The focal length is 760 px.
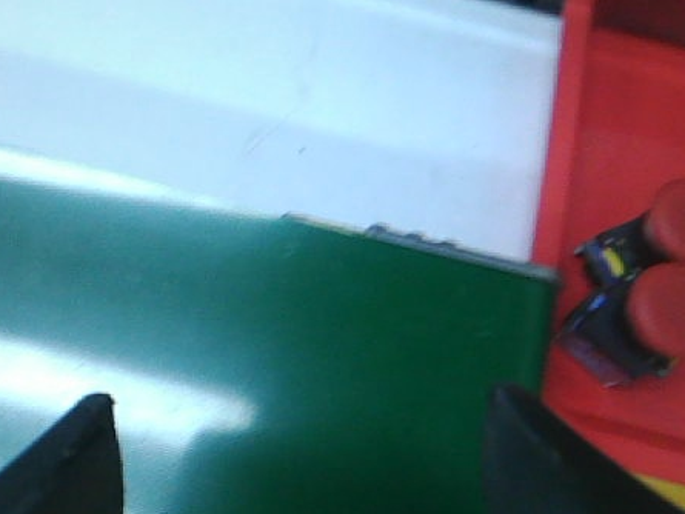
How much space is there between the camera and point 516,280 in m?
0.301

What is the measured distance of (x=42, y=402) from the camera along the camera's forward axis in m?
0.267

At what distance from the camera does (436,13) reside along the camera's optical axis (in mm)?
410

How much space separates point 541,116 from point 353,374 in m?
0.191

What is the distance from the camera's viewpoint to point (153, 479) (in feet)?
0.871

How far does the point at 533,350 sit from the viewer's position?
29.6 cm

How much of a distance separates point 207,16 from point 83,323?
0.192 meters

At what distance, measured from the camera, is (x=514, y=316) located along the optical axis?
297 millimetres

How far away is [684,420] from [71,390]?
26.9cm

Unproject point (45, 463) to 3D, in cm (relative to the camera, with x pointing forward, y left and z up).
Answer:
(8.8, 3.5, -2.4)

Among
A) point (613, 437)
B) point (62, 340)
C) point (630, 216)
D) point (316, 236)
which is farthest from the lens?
point (630, 216)

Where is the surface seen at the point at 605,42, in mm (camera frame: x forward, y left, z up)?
(413, -140, 114)

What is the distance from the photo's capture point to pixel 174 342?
278 millimetres

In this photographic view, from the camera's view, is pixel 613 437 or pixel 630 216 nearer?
pixel 613 437

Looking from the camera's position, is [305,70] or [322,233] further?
[305,70]

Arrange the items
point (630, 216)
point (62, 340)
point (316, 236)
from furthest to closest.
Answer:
point (630, 216)
point (316, 236)
point (62, 340)

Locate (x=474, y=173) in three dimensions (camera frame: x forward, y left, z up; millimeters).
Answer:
(384, -66, 42)

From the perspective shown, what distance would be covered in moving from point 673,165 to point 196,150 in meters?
0.241

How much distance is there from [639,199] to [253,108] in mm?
199

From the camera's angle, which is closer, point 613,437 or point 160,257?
point 160,257

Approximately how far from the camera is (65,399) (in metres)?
0.268

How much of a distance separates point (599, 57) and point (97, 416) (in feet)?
1.231

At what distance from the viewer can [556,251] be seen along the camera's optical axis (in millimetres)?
344
